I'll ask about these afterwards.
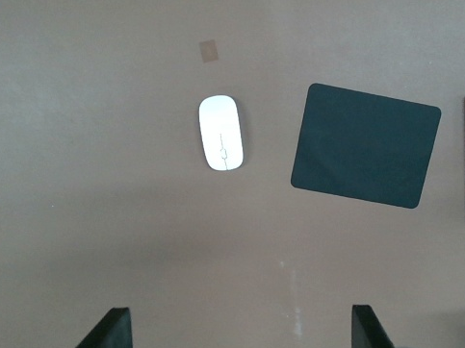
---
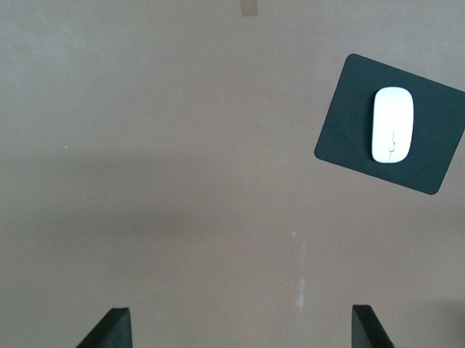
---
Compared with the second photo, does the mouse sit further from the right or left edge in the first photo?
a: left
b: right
b

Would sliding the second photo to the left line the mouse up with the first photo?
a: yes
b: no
a

